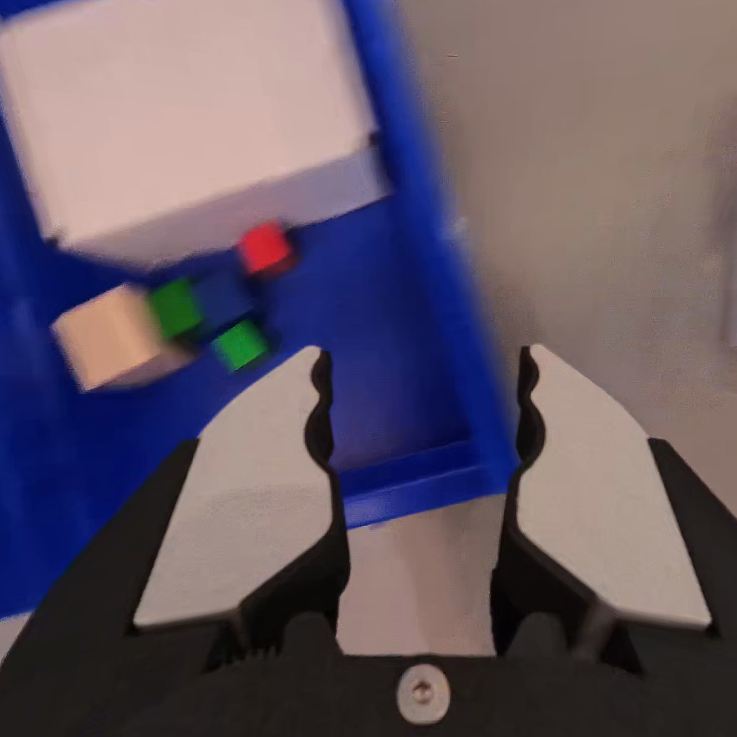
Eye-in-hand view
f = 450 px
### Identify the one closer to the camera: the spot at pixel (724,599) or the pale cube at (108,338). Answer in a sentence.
Of the spot at pixel (724,599) and the pale cube at (108,338), the one in front from the camera's view is the spot at pixel (724,599).

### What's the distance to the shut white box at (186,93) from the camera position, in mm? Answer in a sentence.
Looking through the camera, the shut white box at (186,93) is about 221 mm away.

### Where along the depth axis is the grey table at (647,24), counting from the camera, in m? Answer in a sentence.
From where the picture was taken, the grey table at (647,24) is about 0.235 m away.

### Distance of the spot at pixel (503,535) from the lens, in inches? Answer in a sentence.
Looking through the camera, the spot at pixel (503,535) is about 2.8 in away.

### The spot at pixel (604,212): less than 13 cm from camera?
no

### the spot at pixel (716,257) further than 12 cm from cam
yes

